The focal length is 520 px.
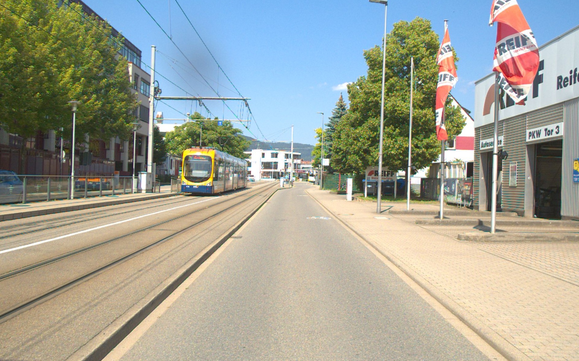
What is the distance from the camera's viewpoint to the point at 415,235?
44.9 ft

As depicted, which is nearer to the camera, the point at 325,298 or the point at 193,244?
the point at 325,298

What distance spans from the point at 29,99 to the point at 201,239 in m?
17.1

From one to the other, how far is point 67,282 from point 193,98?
103 feet

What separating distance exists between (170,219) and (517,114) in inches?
630

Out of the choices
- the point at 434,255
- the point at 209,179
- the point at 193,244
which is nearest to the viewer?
the point at 434,255

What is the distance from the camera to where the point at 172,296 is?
263 inches

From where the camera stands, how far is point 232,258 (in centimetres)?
981

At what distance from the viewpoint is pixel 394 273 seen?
8.36m

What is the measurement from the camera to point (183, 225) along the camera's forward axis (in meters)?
14.6

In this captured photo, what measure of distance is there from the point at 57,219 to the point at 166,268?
8824 millimetres

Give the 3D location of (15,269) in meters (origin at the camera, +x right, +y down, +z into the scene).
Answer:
(-3.89, 1.21, 7.40)

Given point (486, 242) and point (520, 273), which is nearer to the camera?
point (520, 273)

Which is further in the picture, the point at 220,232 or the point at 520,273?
the point at 220,232

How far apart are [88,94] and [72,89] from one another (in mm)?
2838

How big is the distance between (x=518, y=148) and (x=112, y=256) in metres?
19.6

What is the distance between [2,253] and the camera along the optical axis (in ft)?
28.8

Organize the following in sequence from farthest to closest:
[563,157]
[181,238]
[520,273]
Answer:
1. [563,157]
2. [181,238]
3. [520,273]

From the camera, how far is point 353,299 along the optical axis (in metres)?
6.57

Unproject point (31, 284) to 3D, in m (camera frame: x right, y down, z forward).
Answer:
(-3.26, 1.25, 6.59)

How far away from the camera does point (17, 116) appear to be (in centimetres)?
2548

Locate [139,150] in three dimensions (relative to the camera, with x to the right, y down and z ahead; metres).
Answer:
(-22.57, -4.22, 77.96)

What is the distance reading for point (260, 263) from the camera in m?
9.24
